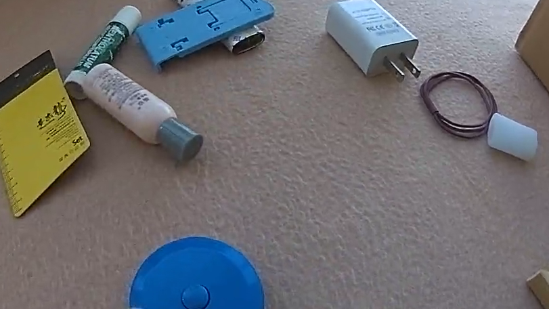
Horizontal move in the image needed to bring the white charger to the small bottle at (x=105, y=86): left.
direction to move the round blue tape measure to reach the yellow card, left or right: left
the depth move for the round blue tape measure to reach the white charger, relative to the camera, is farther
the on-screen vertical direction for getting the white charger to the yellow card is down
The vertical direction in the picture that takes the round blue tape measure to the small bottle is up.
